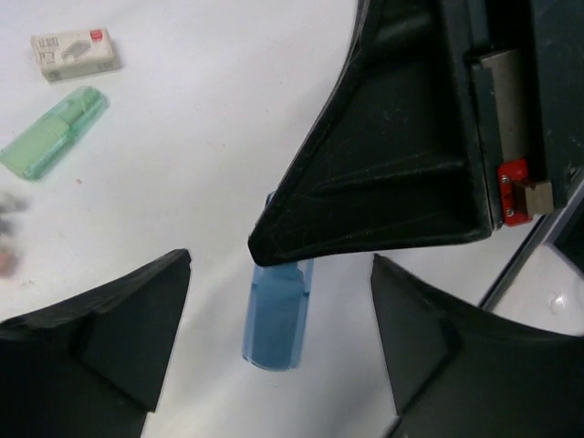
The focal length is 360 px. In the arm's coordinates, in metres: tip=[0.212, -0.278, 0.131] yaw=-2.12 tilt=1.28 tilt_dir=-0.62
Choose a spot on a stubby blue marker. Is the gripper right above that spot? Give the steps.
Stubby blue marker: pixel (276, 319)
Where the gripper would land: (277, 262)
Gap right in the picture ≈ 0.001 m
Gap up in the picture ≈ -0.023 m
Picture right, in the arm's axes = (cos(yaw), sin(yaw)) = (cos(-2.12), sin(-2.12)) = (-0.522, -0.853)
Picture up, in the arm's axes = (-sin(yaw), cos(yaw)) = (0.853, -0.522)
Move = gap right * picture right + gap up * picture up = 0.001 * (-0.522, -0.853) + (-0.023) * (0.853, -0.522) = (-0.020, 0.011) m
Goal = tip + move = (0.212, -0.278) + (-0.020, 0.011) = (0.192, -0.267) m
Distance to move = sqrt((-0.020)^2 + 0.011^2) = 0.023 m
Lined up (within 0.02 m)? 0.023 >= 0.02, so no
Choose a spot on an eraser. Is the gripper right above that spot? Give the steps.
Eraser: pixel (75, 53)
Where the gripper would land: (277, 262)
Gap right in the picture ≈ -0.146 m
Gap up in the picture ≈ 0.181 m
Picture right, in the arm's axes = (cos(yaw), sin(yaw)) = (cos(-2.12), sin(-2.12)) = (-0.522, -0.853)
Picture up, in the arm's axes = (-sin(yaw), cos(yaw)) = (0.853, -0.522)
Move = gap right * picture right + gap up * picture up = -0.146 * (-0.522, -0.853) + 0.181 * (0.853, -0.522) = (0.231, 0.030) m
Goal = tip + move = (0.212, -0.278) + (0.231, 0.030) = (0.443, -0.248) m
Distance to move = sqrt(0.231^2 + 0.030^2) = 0.233 m
Lined up (within 0.02 m)? 0.233 >= 0.02, so no
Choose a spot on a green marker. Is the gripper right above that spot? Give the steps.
Green marker: pixel (53, 133)
Where the gripper would land: (277, 262)
Gap right in the picture ≈ -0.147 m
Gap up in the picture ≈ 0.112 m
Picture right, in the arm's axes = (cos(yaw), sin(yaw)) = (cos(-2.12), sin(-2.12)) = (-0.522, -0.853)
Picture up, in the arm's axes = (-sin(yaw), cos(yaw)) = (0.853, -0.522)
Move = gap right * picture right + gap up * picture up = -0.147 * (-0.522, -0.853) + 0.112 * (0.853, -0.522) = (0.172, 0.067) m
Goal = tip + move = (0.212, -0.278) + (0.172, 0.067) = (0.384, -0.211) m
Distance to move = sqrt(0.172^2 + 0.067^2) = 0.185 m
Lined up (within 0.02 m)? 0.185 >= 0.02, so no
